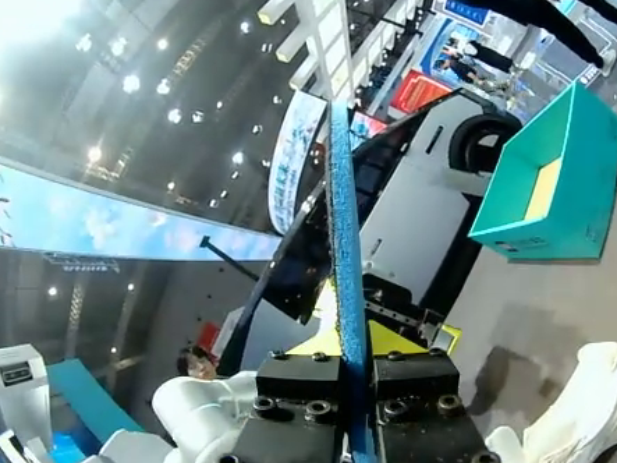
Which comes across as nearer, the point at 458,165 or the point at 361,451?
the point at 361,451

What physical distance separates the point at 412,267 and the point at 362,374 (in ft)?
8.62

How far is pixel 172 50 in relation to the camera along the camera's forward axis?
445.8 centimetres

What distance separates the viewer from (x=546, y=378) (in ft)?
0.99

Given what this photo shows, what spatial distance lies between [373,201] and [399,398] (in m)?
2.78

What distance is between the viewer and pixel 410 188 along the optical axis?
8.438 feet

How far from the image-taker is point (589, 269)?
0.31 meters

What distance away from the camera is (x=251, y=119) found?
6880mm

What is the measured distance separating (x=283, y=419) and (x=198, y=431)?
46.2 cm

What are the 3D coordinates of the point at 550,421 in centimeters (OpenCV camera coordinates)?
(24.3, 21.3, 18.4)

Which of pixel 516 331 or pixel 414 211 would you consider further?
pixel 414 211

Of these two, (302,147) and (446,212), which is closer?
(446,212)

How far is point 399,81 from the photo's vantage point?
6.93m

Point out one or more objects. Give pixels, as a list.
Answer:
- sneaker (581, 419)
- insole (343, 230)

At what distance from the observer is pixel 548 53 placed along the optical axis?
2688 mm

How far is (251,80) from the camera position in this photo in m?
6.21

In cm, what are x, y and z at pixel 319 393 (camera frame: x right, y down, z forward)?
(0.2, 4.9, 8.0)

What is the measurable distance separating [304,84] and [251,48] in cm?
194.4
